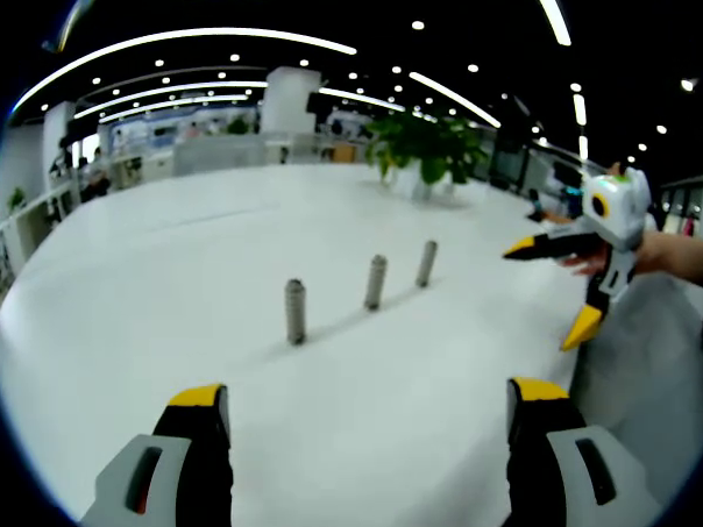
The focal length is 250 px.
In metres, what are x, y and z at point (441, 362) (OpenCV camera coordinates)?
(0.077, 0.085, 0.190)

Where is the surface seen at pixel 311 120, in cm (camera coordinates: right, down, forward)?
(-81.9, -282.8, 427.4)

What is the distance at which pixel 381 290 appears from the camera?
236 mm

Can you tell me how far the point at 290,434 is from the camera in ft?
0.410

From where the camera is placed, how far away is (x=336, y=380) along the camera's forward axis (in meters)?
0.167

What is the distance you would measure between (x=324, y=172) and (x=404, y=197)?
1.231 ft

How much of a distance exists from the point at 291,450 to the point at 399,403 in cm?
8.2

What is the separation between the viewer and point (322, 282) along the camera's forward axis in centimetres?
27.8

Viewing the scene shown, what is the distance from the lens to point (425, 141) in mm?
581

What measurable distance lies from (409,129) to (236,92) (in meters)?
5.807

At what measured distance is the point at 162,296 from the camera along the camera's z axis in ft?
0.703

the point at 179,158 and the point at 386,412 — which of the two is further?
the point at 179,158

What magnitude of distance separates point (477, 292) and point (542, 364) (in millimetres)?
132

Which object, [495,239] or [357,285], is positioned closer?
[357,285]

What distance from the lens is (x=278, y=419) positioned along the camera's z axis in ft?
0.438

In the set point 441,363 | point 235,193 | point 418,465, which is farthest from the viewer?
point 235,193

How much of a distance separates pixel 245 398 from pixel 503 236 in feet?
2.031

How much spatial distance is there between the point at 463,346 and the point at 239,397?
0.648 feet

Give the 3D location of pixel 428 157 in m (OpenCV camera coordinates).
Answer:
(0.203, -0.284, 0.595)

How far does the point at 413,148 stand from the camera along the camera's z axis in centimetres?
60.0

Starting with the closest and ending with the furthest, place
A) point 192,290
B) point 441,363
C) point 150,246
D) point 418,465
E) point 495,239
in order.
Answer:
point 418,465 < point 441,363 < point 192,290 < point 150,246 < point 495,239

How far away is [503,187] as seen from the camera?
5.171 ft

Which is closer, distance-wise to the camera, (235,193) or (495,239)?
(495,239)
